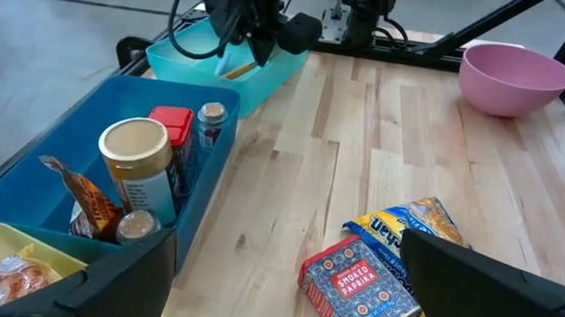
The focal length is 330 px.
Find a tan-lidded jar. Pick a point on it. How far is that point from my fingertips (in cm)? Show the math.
Where the fingertips would meet: at (293, 241), depth ≈ 11.0 cm
Tan-lidded jar: at (133, 141), depth ≈ 28.7 cm
Forward = object depth − fingertip depth = 28.7 − 11.0 = 17.7 cm
Right of the fingertips ≈ -12.4 cm
Down from the fingertips ≈ -5.7 cm
Total distance = √(forward² + right² + down²) = √(17.7² + (-12.4)² + (-5.7)²) = 22.4 cm
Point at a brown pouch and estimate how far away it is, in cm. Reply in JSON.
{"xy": [97, 215], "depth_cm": 28.2}
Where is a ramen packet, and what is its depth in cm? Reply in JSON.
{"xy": [379, 226], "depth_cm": 32.7}
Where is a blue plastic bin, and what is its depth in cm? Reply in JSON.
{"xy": [28, 201], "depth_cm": 33.6}
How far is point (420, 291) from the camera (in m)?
0.10
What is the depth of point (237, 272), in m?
0.32
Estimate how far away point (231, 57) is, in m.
0.63
